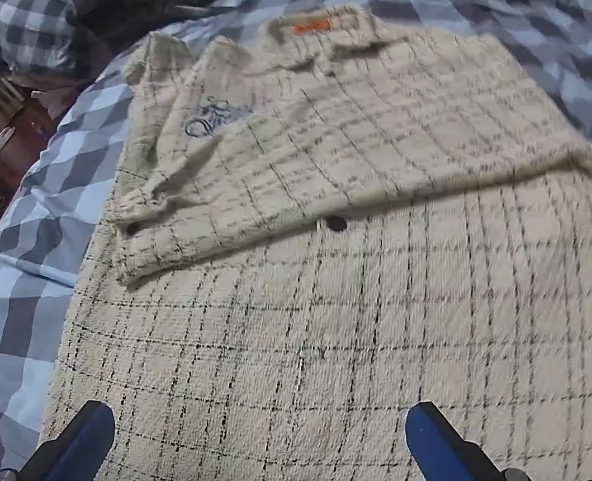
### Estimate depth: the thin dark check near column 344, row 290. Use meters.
0.180 meters

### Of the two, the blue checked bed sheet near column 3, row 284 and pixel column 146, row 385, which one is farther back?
the blue checked bed sheet near column 3, row 284

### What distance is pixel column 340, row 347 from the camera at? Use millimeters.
164 millimeters

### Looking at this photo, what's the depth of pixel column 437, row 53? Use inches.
11.2 inches

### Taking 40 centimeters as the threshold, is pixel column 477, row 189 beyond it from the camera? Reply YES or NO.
NO

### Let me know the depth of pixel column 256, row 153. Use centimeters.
25.4 centimeters

